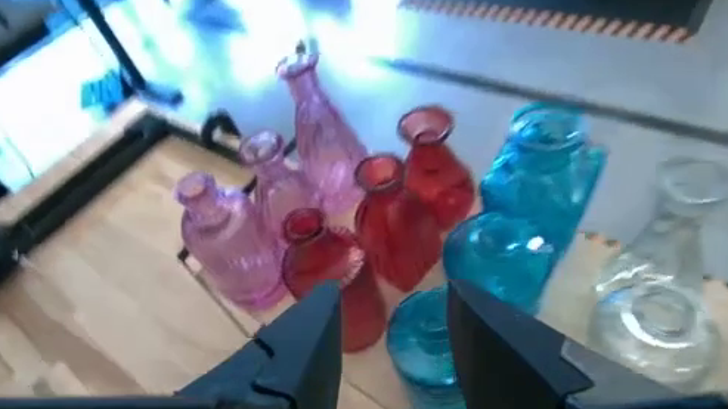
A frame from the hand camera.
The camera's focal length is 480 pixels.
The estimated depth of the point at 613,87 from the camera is 1.93 meters.
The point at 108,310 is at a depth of 0.63 meters.
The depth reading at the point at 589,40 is 2.15 meters.
